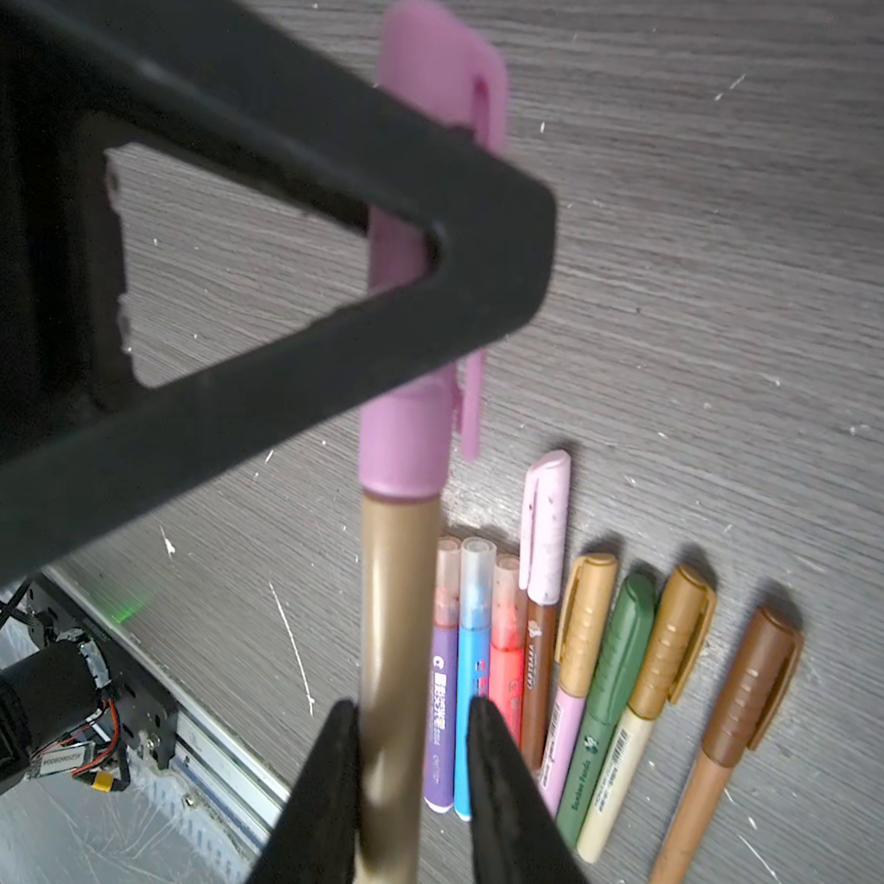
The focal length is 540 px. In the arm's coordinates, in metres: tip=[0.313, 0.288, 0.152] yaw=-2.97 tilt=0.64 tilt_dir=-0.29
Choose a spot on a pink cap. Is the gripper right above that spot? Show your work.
Pink cap: pixel (545, 500)
Going straight down, the gripper lands at: (612, 492)
Error right in the picture: about -0.022 m
Error up in the picture: about -0.002 m
Picture right, in the arm's axes = (cos(yaw), sin(yaw)) = (cos(-2.97), sin(-2.97)) = (-0.985, -0.171)
Picture up, in the arm's axes = (-sin(yaw), cos(yaw)) = (0.171, -0.985)
Move = error right * picture right + error up * picture up = -0.022 * (-0.985, -0.171) + (-0.002) * (0.171, -0.985) = (0.021, 0.006) m
Target = tip + move = (0.313, 0.288) + (0.021, 0.006) = (0.334, 0.294) m
Distance to move = sqrt(0.021^2 + 0.006^2) = 0.022 m
Lined up (within 0.02 m)? 0.022 >= 0.02, so no
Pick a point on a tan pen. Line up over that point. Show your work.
Tan pen: pixel (764, 667)
Going straight down, the gripper lands at: (612, 492)
Error right in the picture: about 0.055 m
Error up in the picture: about -0.045 m
Picture right, in the arm's axes = (cos(yaw), sin(yaw)) = (cos(-2.97), sin(-2.97)) = (-0.985, -0.171)
Picture up, in the arm's axes = (-sin(yaw), cos(yaw)) = (0.171, -0.985)
Move = error right * picture right + error up * picture up = 0.055 * (-0.985, -0.171) + (-0.045) * (0.171, -0.985) = (-0.062, 0.035) m
Target = tip + move = (0.313, 0.288) + (-0.062, 0.035) = (0.251, 0.323) m
Distance to move = sqrt((-0.062)^2 + 0.035^2) = 0.071 m
Lined up already (within 0.02 m)? 0.071 >= 0.02, so no
